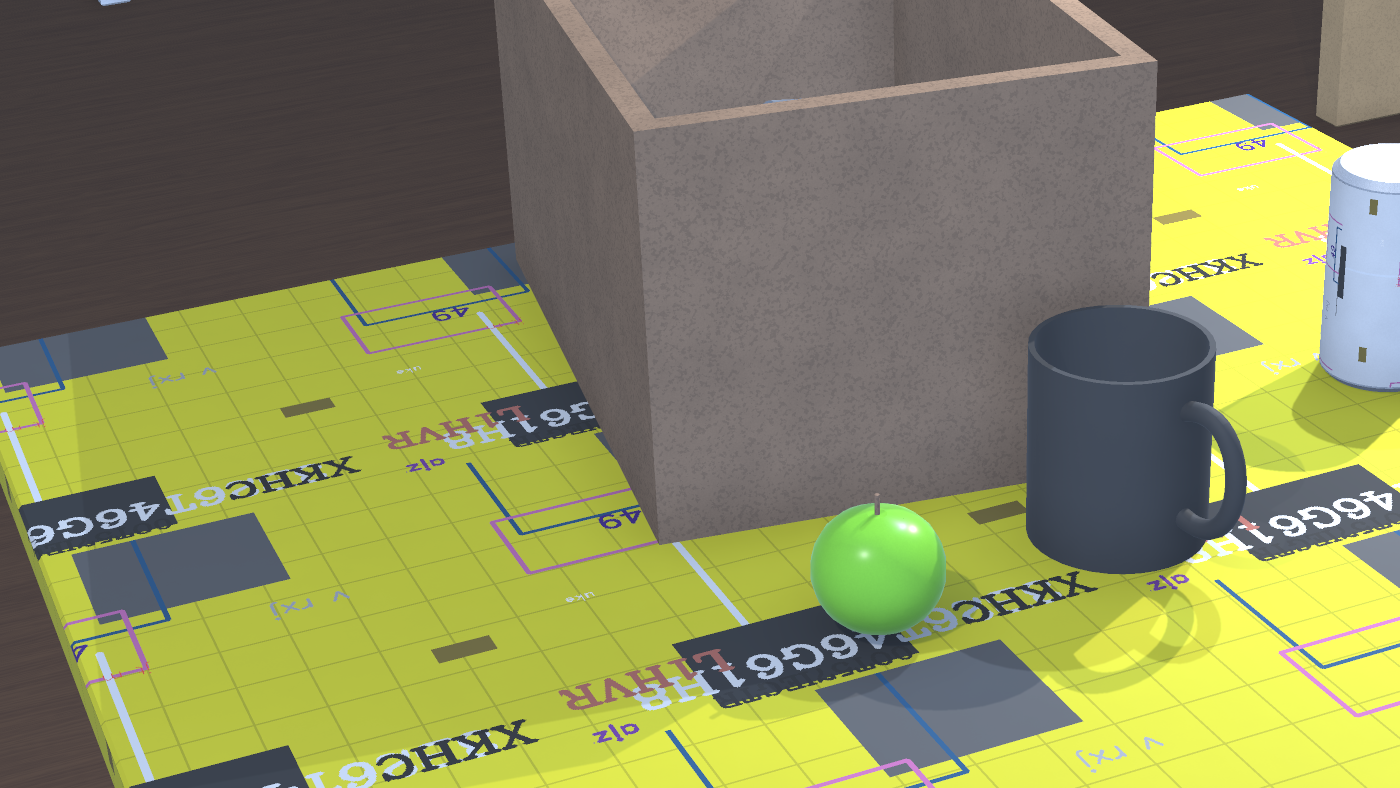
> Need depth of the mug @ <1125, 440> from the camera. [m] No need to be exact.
1.2 meters
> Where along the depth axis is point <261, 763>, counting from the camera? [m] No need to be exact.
1.1 meters
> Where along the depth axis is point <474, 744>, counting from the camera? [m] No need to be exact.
1.1 meters
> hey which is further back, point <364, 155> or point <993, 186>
point <364, 155>
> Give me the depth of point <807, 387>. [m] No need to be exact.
1.3 meters
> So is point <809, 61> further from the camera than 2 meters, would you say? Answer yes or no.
no
